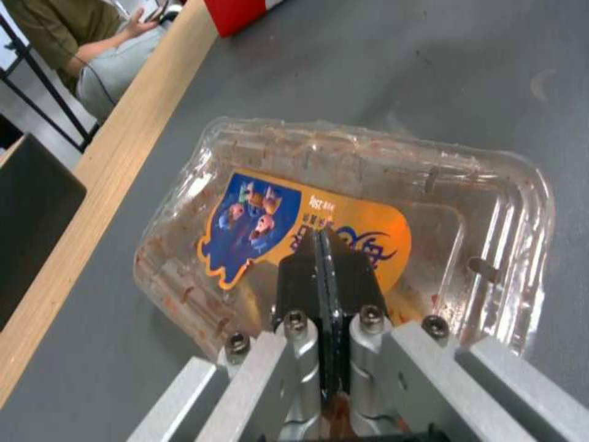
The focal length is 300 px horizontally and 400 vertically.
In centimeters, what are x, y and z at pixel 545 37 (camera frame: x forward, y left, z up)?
(16.1, -13.7, 7.6)

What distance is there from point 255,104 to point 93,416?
0.722ft

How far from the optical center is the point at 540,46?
15.9cm

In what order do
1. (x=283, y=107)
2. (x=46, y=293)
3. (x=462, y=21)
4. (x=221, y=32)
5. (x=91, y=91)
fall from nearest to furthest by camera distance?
(x=462, y=21) < (x=283, y=107) < (x=46, y=293) < (x=221, y=32) < (x=91, y=91)

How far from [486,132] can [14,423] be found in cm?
36.7

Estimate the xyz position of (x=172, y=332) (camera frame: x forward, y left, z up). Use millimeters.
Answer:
(196, 80, -54)

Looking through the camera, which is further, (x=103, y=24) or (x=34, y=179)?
(x=103, y=24)

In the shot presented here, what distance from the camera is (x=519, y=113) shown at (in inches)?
5.84

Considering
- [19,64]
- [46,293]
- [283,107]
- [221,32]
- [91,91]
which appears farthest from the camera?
[19,64]

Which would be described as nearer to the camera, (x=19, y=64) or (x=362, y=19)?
(x=362, y=19)

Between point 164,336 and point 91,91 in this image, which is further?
point 91,91

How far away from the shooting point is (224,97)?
1.035 feet

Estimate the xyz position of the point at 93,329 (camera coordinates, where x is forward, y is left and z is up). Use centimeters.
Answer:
(24.2, 16.4, -6.5)

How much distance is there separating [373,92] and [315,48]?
91 millimetres

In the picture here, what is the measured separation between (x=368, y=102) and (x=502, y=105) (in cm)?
7.9

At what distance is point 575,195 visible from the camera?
0.12 m

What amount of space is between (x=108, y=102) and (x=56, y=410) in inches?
50.56

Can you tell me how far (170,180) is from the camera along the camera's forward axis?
0.29 metres

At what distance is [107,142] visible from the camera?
44.2 cm

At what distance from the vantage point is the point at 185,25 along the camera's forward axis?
523 millimetres

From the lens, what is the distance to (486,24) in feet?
0.61

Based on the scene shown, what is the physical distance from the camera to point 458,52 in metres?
0.19

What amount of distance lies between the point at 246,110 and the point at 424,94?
15.9 centimetres
